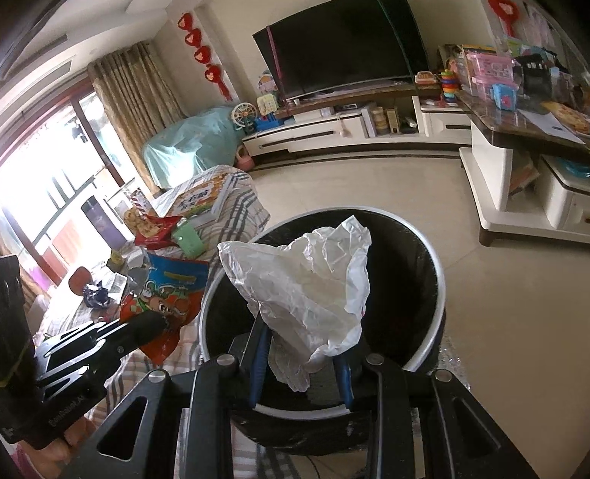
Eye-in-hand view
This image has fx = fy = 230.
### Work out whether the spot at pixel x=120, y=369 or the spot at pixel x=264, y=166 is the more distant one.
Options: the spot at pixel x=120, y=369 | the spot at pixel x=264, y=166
the spot at pixel x=264, y=166

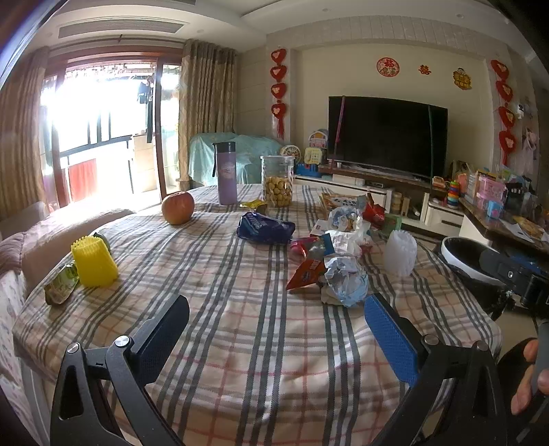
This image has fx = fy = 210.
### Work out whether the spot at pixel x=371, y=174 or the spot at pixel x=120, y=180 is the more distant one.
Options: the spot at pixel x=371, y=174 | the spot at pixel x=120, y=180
the spot at pixel x=120, y=180

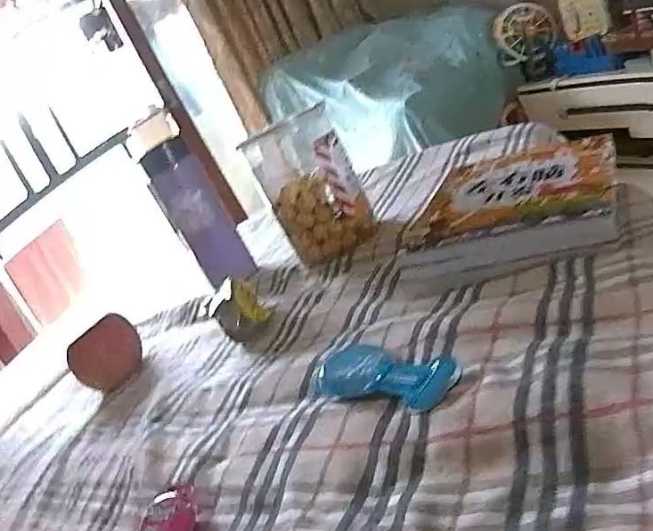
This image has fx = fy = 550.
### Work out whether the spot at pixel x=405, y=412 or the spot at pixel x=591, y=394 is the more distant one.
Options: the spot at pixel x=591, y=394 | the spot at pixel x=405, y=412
the spot at pixel x=405, y=412

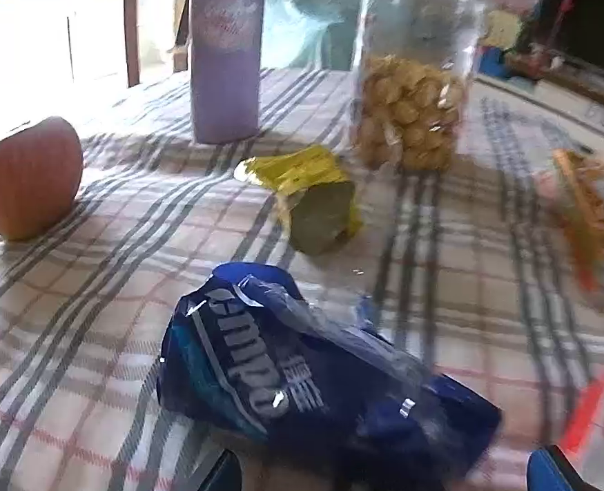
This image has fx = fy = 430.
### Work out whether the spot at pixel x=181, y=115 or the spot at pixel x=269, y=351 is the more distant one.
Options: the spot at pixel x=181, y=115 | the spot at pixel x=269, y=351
the spot at pixel x=181, y=115

